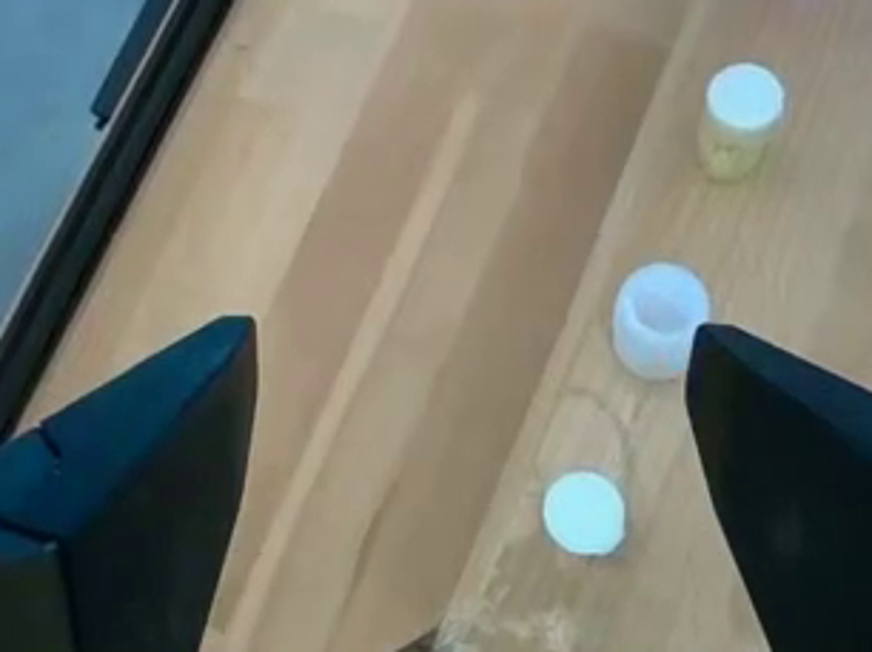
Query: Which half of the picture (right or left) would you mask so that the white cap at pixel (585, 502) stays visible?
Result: left
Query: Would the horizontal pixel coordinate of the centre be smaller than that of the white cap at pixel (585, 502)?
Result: yes
